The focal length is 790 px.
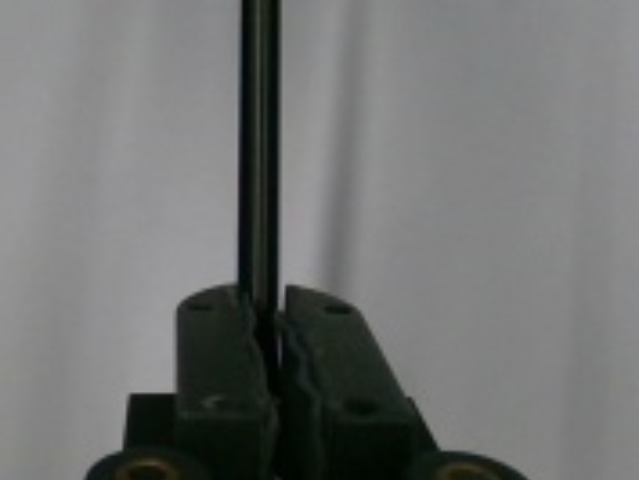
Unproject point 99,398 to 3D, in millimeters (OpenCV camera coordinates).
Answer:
(-49, 35, 168)

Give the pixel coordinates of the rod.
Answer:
(258, 77)

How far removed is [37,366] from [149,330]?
0.03 m

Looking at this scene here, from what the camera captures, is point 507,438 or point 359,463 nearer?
point 359,463

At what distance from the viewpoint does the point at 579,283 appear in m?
0.20

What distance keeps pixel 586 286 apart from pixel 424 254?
40 mm

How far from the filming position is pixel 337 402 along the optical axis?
77mm

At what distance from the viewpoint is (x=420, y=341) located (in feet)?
0.62

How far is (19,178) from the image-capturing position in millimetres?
180

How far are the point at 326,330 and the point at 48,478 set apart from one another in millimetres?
99

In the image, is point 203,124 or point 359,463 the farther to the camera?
point 203,124

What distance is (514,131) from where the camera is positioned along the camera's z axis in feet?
0.70

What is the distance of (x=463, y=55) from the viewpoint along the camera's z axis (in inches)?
8.53

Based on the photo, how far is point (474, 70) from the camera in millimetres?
216

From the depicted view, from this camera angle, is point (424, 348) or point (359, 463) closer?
point (359, 463)

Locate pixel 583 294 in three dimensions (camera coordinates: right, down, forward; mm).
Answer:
(62, 13, 202)

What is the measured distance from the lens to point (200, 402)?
0.253 ft

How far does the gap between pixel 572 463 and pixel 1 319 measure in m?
0.13
